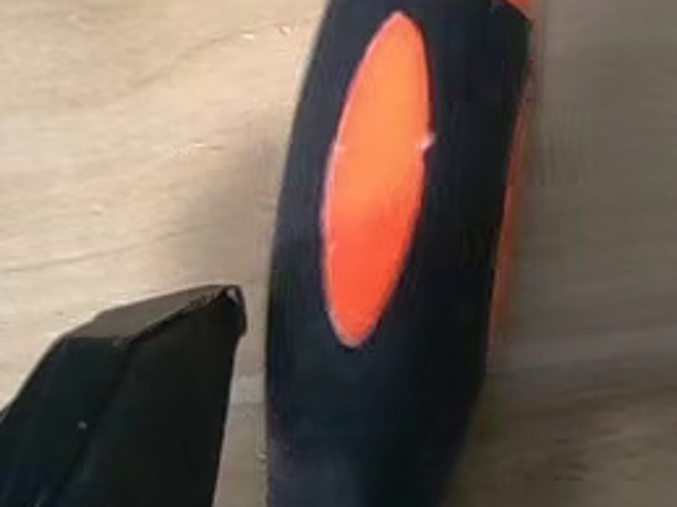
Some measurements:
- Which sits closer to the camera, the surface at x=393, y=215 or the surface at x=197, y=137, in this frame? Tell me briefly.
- the surface at x=393, y=215
